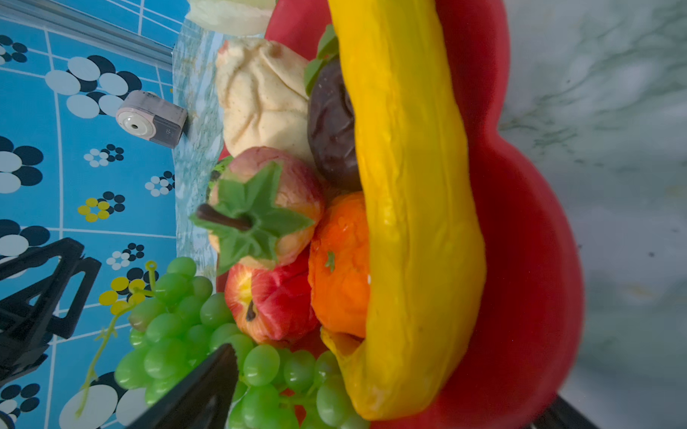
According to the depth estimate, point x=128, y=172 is 60.1 cm from the camera.
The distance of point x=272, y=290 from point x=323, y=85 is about 9.3 cm.
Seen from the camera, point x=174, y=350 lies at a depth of 14.2 cm.
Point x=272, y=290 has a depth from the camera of 13.0 cm.
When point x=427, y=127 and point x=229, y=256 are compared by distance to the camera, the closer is point x=427, y=127.
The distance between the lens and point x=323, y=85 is 9.8 cm.
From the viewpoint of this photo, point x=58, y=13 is 53.4 cm away.
